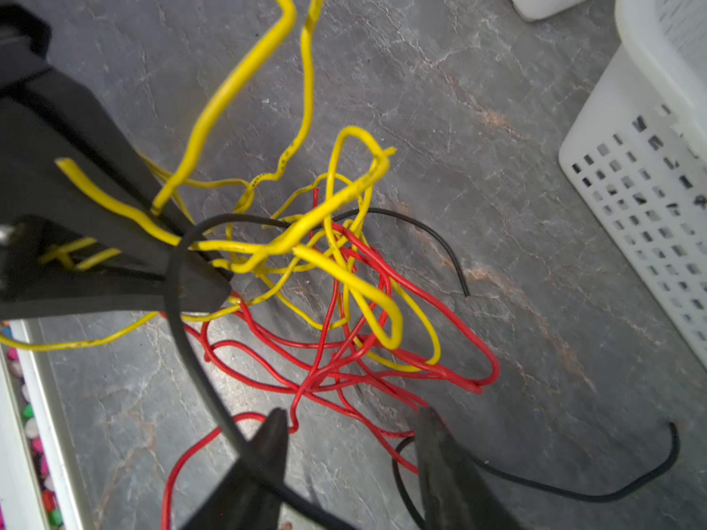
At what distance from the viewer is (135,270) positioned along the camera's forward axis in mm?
115

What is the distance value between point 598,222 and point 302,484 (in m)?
0.254

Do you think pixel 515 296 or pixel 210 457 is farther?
pixel 515 296

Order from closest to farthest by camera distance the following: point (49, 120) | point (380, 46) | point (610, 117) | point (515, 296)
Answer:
point (49, 120)
point (610, 117)
point (515, 296)
point (380, 46)

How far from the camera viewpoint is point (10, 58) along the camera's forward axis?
7.9cm

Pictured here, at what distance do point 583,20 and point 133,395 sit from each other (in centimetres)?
42.2

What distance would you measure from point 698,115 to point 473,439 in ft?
0.581

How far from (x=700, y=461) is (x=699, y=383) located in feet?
0.141

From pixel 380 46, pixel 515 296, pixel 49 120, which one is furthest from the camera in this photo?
pixel 380 46

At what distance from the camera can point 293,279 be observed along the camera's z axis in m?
0.200

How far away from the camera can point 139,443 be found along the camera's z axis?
18.1 cm

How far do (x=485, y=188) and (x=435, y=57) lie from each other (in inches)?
4.28

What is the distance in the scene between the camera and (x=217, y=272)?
0.117 m

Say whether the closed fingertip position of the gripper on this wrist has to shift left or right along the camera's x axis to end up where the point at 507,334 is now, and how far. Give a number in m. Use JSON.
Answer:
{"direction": "right", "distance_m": 0.103}

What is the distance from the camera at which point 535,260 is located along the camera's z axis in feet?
0.673

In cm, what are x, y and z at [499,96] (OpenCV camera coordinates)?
(11.3, -12.2, 22.7)

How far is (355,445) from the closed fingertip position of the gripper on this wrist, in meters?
0.103

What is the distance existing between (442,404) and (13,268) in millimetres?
202

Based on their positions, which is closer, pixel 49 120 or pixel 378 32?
pixel 49 120

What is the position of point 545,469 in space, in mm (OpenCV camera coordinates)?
(116, 115, 184)

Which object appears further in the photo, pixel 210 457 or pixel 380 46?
pixel 380 46

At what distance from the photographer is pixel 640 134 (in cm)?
14.1

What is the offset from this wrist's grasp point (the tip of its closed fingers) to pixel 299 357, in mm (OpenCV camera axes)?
(-32, 7, 95)

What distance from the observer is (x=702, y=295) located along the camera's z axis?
0.527 feet

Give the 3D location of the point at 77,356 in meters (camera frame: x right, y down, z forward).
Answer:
(-0.175, 0.054, 0.189)

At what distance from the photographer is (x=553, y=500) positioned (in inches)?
7.13

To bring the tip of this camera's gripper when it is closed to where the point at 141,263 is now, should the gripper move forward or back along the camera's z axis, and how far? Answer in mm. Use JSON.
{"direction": "forward", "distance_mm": 19}
